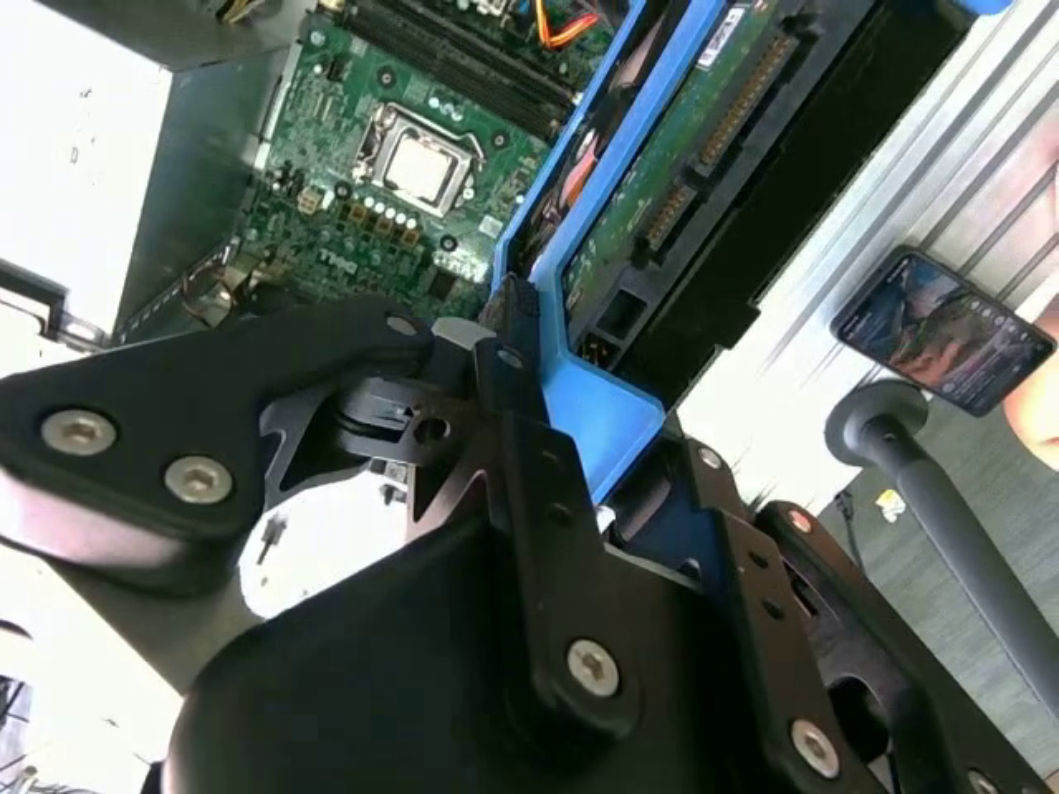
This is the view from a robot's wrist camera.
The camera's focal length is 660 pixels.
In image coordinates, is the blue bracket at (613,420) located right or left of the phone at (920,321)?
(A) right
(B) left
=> (B)
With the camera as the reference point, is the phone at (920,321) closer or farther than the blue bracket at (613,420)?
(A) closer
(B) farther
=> (B)
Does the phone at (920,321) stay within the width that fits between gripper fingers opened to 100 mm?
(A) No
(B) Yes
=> (B)
